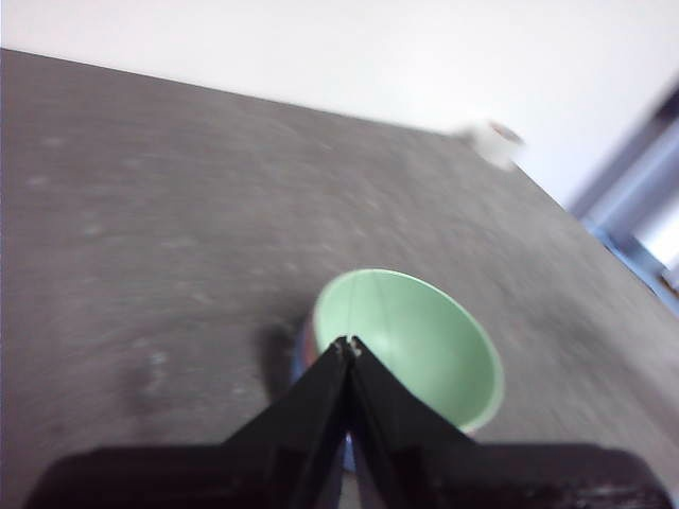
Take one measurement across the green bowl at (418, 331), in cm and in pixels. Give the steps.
Real size: about 15.4 cm
Opposite edges: (322, 290), (503, 388)
Apparent size = sqrt((503 - 322)^2 + (388 - 290)^2) = 206 px
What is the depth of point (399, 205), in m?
0.762
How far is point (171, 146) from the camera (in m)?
0.619
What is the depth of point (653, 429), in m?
0.607
